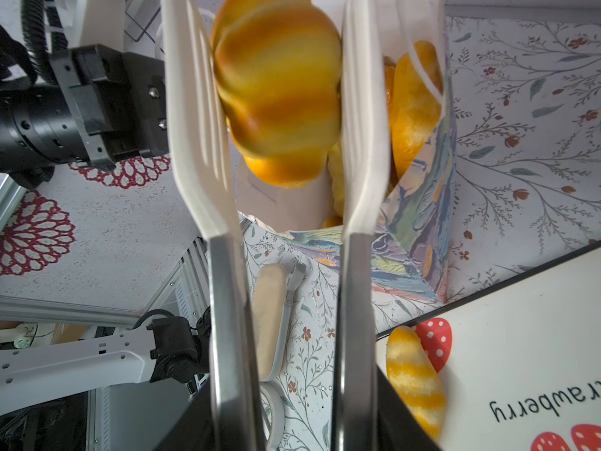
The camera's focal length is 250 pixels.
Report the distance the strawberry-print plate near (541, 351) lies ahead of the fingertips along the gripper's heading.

About 0.11 m along the axis.

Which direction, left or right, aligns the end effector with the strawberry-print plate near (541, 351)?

Right, no doubt.

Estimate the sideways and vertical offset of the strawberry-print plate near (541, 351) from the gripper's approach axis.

Go 0.25 m to the right and 0.14 m down.

